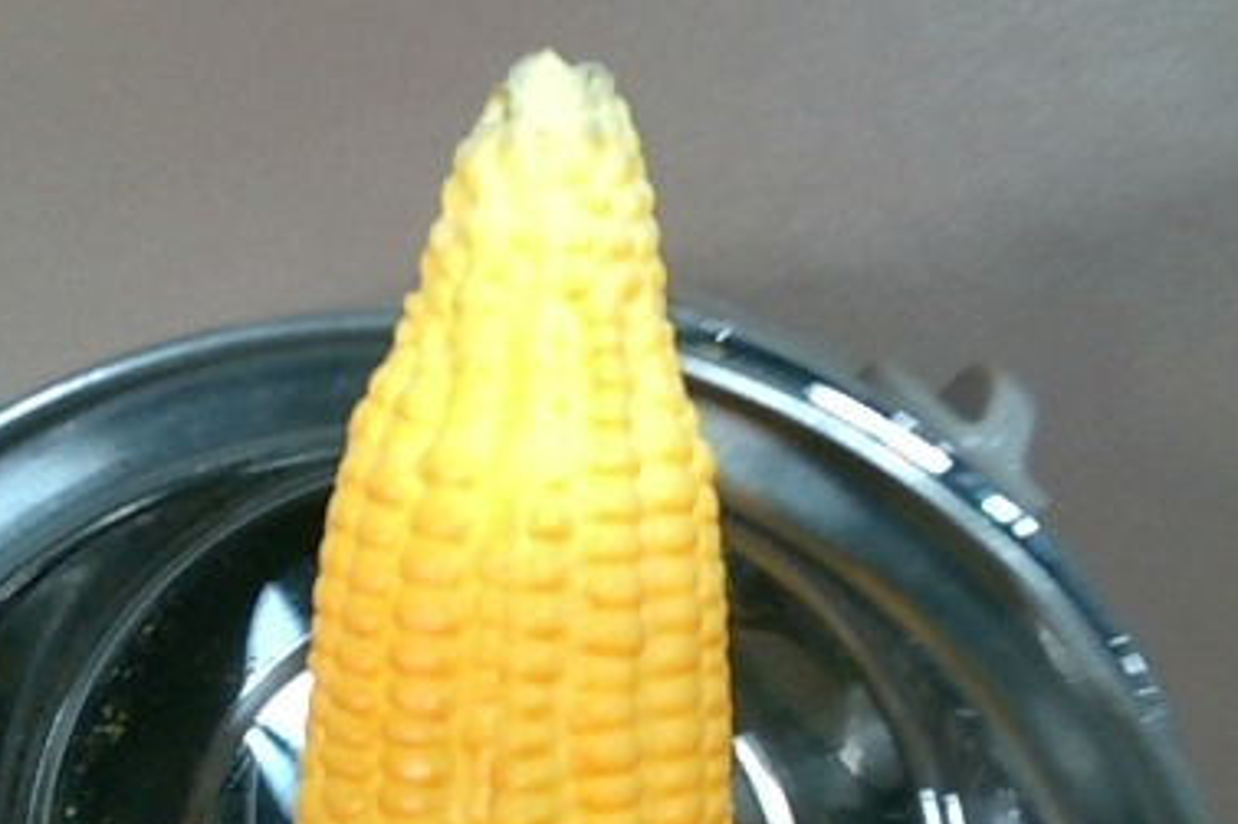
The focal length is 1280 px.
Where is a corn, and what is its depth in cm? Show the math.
Position in the image: (510, 812)
Endpoints: (313, 682), (727, 682)
Size in pixels = 727 - 313 = 414 px
Physical size ≈ 3.9 cm
Depth = focal length * physical size / size in pixels = 1280 * 3.9 / 414 = 12.1 cm
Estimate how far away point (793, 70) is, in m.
0.276
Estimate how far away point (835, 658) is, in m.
0.205
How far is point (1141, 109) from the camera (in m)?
0.274
